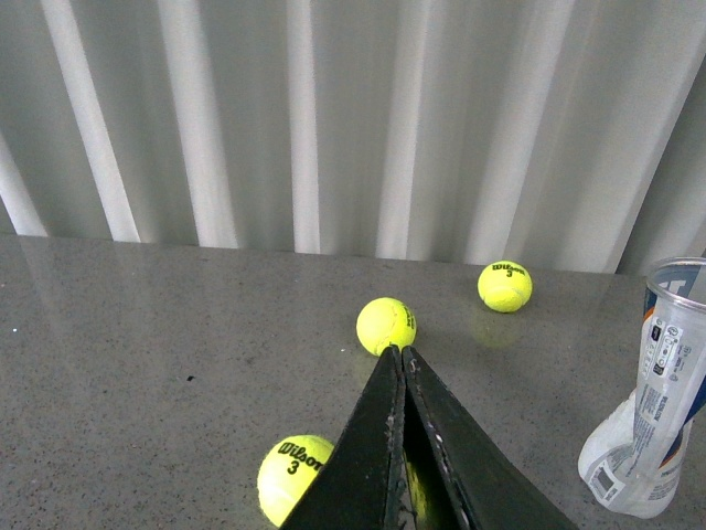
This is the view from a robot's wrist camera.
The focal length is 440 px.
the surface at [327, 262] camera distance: 69.9 cm.
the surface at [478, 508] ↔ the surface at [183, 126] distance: 65.3 cm.
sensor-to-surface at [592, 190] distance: 64.6 cm.
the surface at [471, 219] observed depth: 68.5 cm.
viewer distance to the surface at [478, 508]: 5.8 cm.
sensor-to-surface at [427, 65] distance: 54.9 cm.
